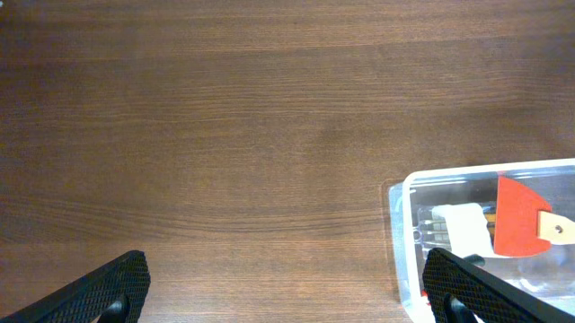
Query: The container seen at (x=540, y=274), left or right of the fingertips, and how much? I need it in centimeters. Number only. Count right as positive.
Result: +32.7
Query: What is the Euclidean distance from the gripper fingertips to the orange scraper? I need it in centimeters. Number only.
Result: 39.6
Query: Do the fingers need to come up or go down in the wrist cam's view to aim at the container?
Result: down
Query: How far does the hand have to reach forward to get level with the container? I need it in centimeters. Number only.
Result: 20.3
